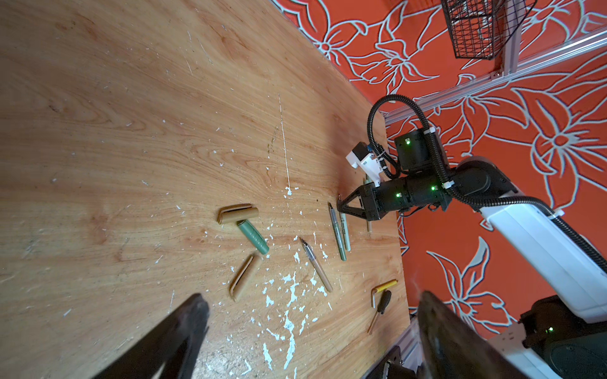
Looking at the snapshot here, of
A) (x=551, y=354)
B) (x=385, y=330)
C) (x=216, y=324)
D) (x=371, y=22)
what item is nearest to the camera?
(x=216, y=324)

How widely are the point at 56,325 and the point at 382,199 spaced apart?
425 mm

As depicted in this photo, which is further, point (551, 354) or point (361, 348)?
point (361, 348)

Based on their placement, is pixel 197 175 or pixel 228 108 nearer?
pixel 197 175

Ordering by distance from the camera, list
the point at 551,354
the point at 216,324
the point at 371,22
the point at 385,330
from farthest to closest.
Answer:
the point at 385,330, the point at 371,22, the point at 551,354, the point at 216,324

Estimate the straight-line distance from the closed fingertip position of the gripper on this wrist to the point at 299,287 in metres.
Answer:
0.29

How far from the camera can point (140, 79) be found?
9.30 inches

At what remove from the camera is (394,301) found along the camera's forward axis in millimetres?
637

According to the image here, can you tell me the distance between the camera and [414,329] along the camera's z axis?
717mm

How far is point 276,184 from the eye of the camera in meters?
0.36

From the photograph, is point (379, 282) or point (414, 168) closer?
point (414, 168)

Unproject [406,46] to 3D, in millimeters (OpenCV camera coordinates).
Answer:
(274, -356, 597)

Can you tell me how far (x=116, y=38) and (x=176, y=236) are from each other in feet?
0.68

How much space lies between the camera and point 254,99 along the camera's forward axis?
0.36 meters

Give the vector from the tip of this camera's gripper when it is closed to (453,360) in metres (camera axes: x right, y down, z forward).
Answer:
(0.052, 0.008, -0.019)

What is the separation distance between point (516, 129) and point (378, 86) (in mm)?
442

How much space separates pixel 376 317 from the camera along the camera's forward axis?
541 mm

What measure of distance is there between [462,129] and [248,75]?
76.7 cm

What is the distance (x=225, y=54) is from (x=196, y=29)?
0.05 metres

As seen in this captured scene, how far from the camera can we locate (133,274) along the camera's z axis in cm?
20.4

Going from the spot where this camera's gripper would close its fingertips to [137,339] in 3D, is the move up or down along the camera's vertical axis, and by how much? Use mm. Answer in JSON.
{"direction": "down", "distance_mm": 85}

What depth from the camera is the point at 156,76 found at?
0.815ft

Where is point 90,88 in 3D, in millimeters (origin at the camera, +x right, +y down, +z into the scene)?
(-209, -84, 203)

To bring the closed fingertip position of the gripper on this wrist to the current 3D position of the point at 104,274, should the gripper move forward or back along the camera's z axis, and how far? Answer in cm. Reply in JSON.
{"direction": "forward", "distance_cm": 9.5}

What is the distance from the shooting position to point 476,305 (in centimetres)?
67.0

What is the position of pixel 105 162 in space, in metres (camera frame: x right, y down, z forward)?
(-0.193, -0.018, 0.202)

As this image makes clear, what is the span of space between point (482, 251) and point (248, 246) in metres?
0.75
